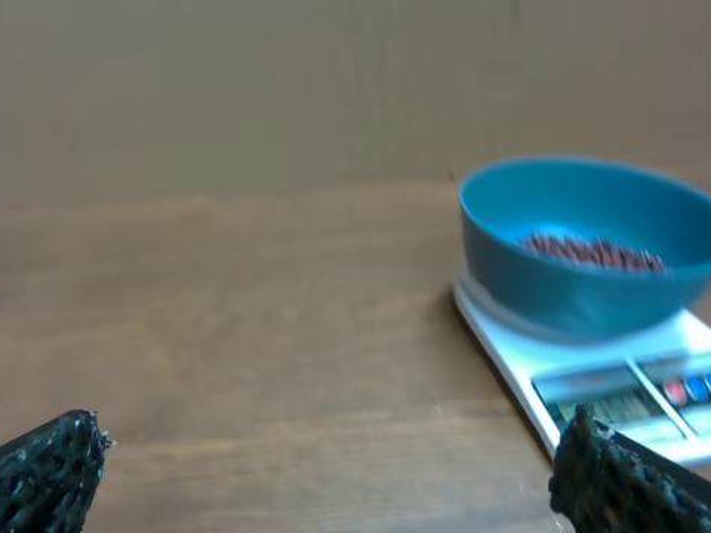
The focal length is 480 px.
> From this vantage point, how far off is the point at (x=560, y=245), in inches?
Looks like 15.0 inches.
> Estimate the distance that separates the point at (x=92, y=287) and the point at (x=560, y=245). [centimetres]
I get 39.9 centimetres.
